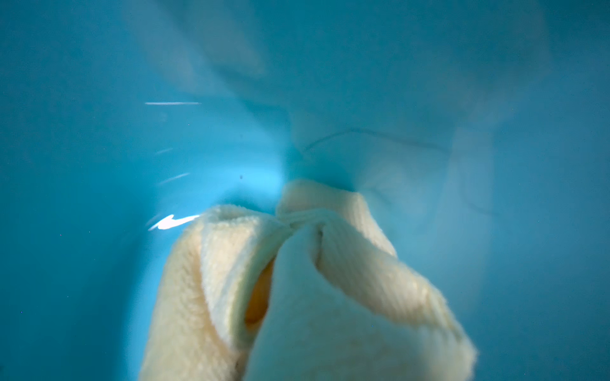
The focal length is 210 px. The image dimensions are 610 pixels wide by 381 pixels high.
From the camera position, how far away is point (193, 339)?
6.8cm

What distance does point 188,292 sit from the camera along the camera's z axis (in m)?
0.08

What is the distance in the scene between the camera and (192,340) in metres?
0.07
